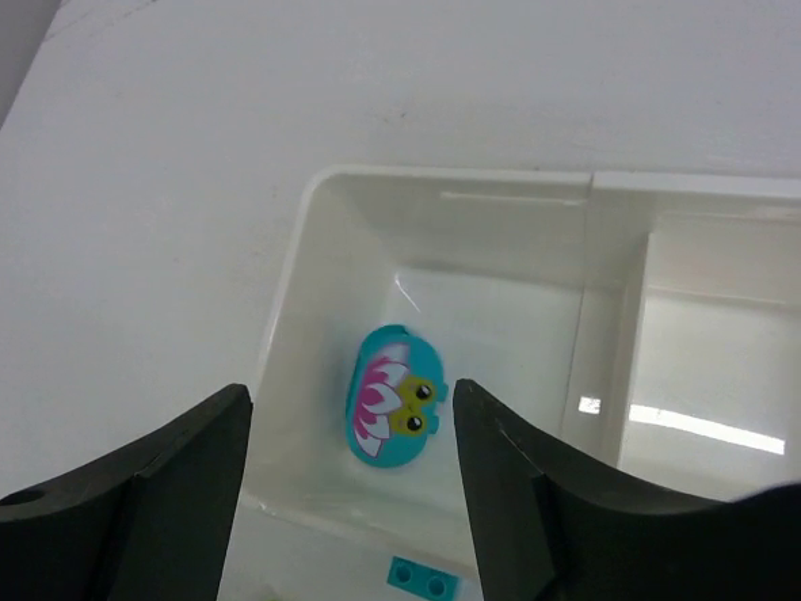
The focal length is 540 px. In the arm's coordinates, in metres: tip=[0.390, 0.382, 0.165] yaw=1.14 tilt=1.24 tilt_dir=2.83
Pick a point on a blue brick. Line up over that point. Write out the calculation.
Blue brick: at (435, 585)
Where the gripper would land: (433, 439)
Gap right in the picture ≈ -0.007 m
Gap up in the picture ≈ -0.062 m
Picture right, in the arm's axes = (cos(yaw), sin(yaw)) = (cos(1.14), sin(1.14)) = (0.418, 0.909)
Picture up, in the arm's axes = (-sin(yaw), cos(yaw)) = (-0.909, 0.418)
Move = gap right × picture right + gap up × picture up = -0.007 × (0.418, 0.909) + (-0.062) × (-0.909, 0.418) = (0.053, -0.032) m
New position = tip + move = (0.390, 0.382) + (0.053, -0.032) = (0.443, 0.350) m
Length of the move = √(0.053² + (-0.032)²) = 0.062 m
Already lined up (within 0.02 m)? 0.062 ≥ 0.02, so no
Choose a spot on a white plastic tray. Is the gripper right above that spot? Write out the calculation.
White plastic tray: at (625, 305)
Where the gripper would land: (433, 439)
Gap right in the picture ≈ 0.091 m
Gap up in the picture ≈ 0.059 m
Picture right, in the arm's axes = (cos(yaw), sin(yaw)) = (cos(1.14), sin(1.14)) = (0.418, 0.909)
Picture up, in the arm's axes = (-sin(yaw), cos(yaw)) = (-0.909, 0.418)
Move = gap right × picture right + gap up × picture up = 0.091 × (0.418, 0.909) + 0.059 × (-0.909, 0.418) = (-0.016, 0.107) m
New position = tip + move = (0.390, 0.382) + (-0.016, 0.107) = (0.374, 0.489) m
Length of the move = √((-0.016)² + 0.107²) = 0.108 m
Lined up (within 0.02 m)? 0.108 ≥ 0.02, so no
